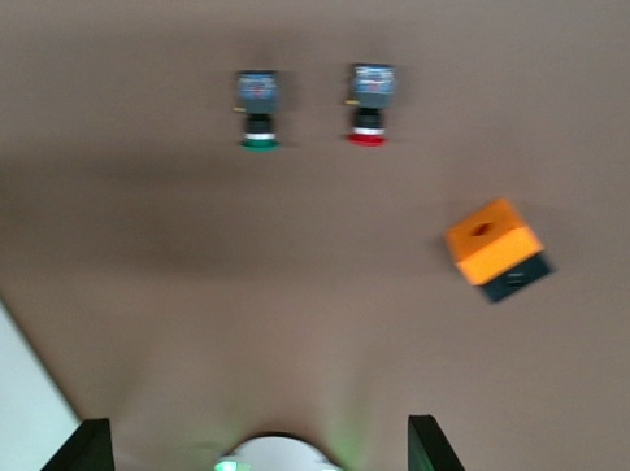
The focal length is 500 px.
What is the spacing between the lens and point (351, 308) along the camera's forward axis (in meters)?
0.64

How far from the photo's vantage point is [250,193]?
22.50 inches

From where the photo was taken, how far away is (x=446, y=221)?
576mm

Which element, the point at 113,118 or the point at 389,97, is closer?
the point at 389,97

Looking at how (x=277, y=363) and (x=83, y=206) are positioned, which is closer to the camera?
(x=83, y=206)

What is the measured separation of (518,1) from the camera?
0.47 metres

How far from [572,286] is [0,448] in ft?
2.35

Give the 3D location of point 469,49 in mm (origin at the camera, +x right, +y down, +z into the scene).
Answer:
(149, -180, 493)

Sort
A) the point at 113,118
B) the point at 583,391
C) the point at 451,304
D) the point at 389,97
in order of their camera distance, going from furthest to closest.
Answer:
the point at 583,391 > the point at 451,304 > the point at 113,118 > the point at 389,97

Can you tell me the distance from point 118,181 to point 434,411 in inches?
20.52

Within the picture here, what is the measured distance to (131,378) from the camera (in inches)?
27.86

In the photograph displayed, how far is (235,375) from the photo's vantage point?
696 millimetres

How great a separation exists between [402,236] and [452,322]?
0.459 ft

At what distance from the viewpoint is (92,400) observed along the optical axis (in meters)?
0.73

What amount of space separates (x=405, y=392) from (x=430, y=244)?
0.23 metres

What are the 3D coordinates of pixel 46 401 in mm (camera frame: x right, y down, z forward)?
(-379, 235, 686)

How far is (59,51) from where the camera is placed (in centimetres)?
50.8

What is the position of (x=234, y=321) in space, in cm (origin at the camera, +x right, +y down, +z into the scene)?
(-10.6, 11.2, 65.3)

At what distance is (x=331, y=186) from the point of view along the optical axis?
1.847 feet

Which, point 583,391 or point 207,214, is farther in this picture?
point 583,391

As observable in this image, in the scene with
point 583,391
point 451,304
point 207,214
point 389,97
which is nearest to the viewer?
point 389,97

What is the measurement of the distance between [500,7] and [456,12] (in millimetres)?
40

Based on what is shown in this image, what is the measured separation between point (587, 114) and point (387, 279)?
0.899ft
